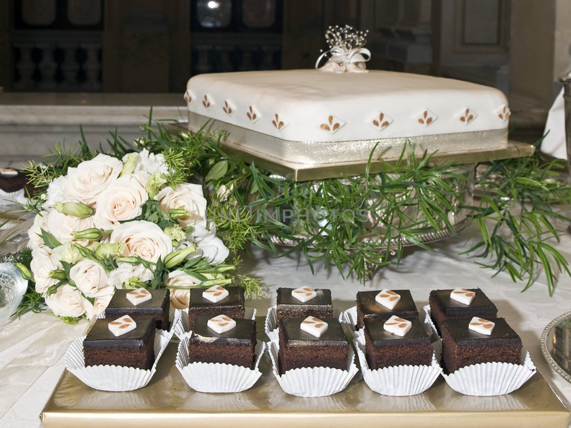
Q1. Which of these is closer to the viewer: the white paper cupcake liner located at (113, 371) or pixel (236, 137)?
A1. the white paper cupcake liner located at (113, 371)

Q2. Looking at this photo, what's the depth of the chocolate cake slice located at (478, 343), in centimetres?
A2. 73.7cm

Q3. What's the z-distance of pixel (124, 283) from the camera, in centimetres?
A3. 84.6cm

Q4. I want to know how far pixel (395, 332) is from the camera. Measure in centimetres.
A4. 74.5cm

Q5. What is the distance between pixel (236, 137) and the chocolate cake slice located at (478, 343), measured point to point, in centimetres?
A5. 37.9cm

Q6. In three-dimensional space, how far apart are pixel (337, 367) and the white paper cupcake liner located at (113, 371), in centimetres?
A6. 16.0cm

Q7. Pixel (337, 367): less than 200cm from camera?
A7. yes

